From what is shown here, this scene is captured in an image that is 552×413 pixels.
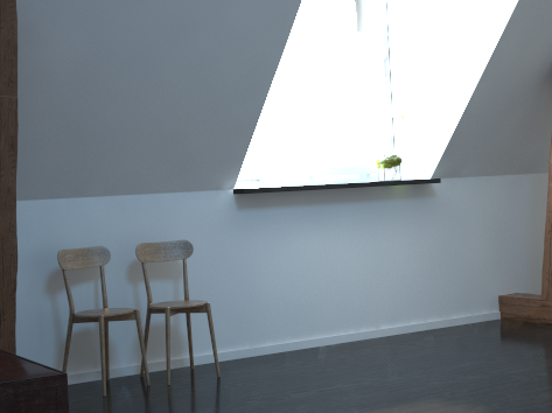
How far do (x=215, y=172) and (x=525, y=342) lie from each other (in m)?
2.00

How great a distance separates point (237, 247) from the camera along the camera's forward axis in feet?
19.2

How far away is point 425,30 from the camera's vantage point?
6.55 meters

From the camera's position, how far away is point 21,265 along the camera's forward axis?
17.1ft

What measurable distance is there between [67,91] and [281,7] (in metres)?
1.13

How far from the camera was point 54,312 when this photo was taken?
17.3 feet

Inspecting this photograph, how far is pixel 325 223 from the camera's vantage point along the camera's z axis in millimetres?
6164

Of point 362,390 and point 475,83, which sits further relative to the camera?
point 475,83

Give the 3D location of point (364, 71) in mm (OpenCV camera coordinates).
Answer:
(1963, -2985, 22816)

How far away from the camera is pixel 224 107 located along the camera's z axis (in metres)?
5.39

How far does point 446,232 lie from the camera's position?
666 cm

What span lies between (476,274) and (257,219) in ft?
5.60

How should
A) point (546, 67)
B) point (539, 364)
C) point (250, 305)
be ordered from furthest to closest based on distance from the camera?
point (546, 67), point (250, 305), point (539, 364)

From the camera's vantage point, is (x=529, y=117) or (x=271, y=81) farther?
(x=529, y=117)

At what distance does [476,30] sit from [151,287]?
2.46 metres

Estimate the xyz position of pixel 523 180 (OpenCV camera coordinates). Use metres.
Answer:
(1.68, -0.18, 7.02)

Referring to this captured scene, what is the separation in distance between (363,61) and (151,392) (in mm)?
18456

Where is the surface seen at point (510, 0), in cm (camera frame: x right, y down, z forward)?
(135, -118, 590)

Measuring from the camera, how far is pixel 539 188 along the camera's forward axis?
710 centimetres

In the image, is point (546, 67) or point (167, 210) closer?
point (167, 210)

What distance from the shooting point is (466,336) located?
20.4 ft

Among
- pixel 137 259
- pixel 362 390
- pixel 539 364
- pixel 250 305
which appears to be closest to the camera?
pixel 362 390

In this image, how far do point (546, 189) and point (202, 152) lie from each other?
2777mm
